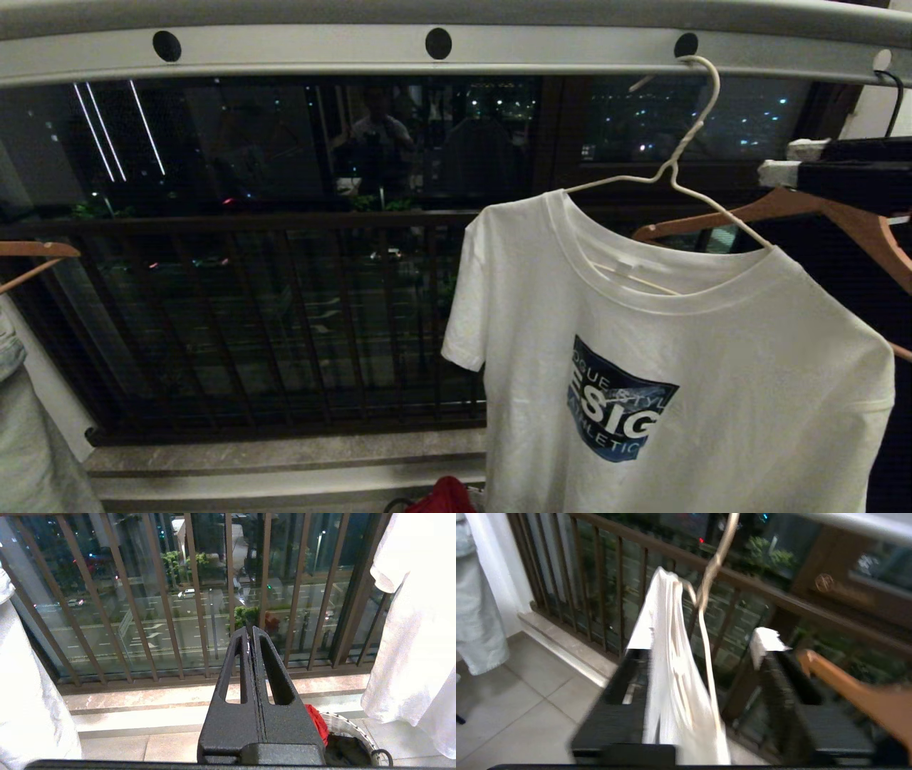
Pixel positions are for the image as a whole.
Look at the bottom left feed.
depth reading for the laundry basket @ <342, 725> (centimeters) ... 91.2
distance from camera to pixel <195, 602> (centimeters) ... 100.2
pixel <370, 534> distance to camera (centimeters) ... 85.2
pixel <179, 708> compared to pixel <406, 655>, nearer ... pixel <406, 655>
